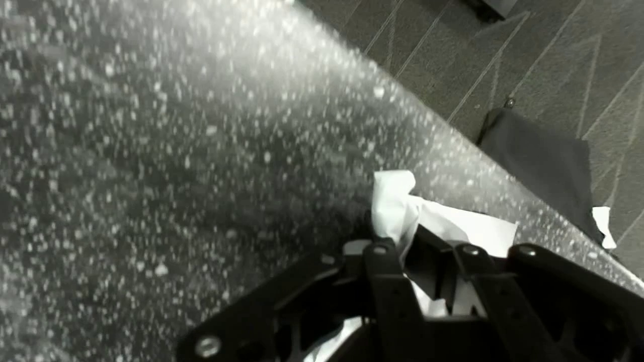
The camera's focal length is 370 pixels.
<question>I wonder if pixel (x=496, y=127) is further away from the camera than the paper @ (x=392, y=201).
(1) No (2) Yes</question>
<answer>2</answer>
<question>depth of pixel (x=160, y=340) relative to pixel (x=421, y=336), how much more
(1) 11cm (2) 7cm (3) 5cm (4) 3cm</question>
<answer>1</answer>
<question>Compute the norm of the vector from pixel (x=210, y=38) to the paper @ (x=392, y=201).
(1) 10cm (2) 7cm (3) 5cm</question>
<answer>1</answer>
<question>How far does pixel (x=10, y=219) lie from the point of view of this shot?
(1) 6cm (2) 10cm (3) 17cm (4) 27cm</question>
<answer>3</answer>
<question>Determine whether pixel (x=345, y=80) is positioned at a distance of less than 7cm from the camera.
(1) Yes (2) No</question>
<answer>2</answer>
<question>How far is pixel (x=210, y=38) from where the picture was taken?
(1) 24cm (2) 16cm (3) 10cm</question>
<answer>2</answer>
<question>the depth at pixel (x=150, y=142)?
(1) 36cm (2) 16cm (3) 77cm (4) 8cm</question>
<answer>2</answer>
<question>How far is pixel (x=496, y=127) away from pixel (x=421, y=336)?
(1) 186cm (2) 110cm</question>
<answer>2</answer>
